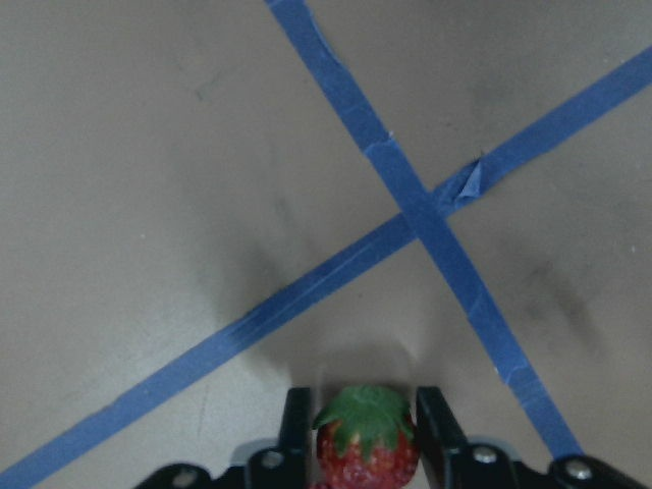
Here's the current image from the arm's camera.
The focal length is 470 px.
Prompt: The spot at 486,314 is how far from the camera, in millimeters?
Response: I'd say 154 mm.

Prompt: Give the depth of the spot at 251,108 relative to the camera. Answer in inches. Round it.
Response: Somewhere near 6 in.

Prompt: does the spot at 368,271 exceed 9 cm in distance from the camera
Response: Yep

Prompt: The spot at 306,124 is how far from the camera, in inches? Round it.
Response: Roughly 6 in from the viewpoint.

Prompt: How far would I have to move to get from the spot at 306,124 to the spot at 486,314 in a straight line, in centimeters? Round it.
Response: My estimate is 8 cm.

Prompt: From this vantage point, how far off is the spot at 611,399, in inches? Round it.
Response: The camera is 6 in from the spot at 611,399.

